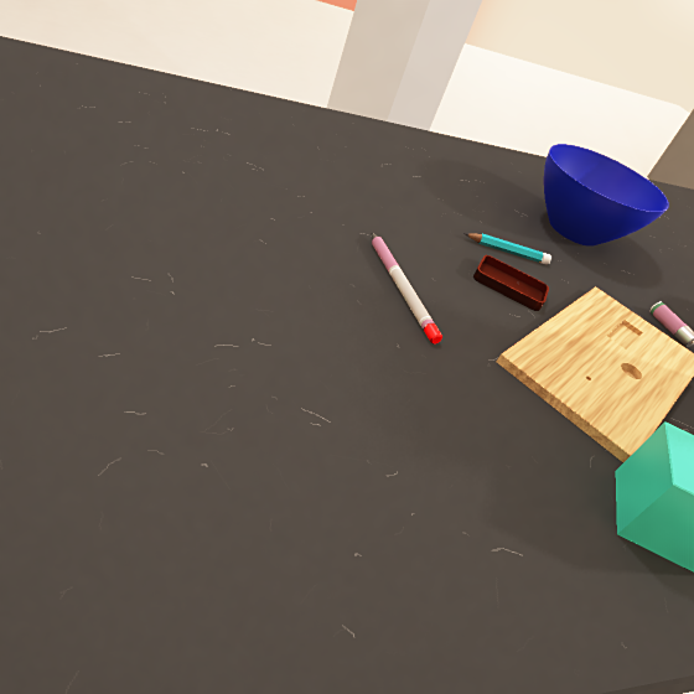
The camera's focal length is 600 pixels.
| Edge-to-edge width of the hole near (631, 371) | 2 cm |
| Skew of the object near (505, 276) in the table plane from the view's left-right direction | 24° |
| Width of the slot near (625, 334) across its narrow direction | 2 cm |
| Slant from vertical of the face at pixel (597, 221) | 27° |
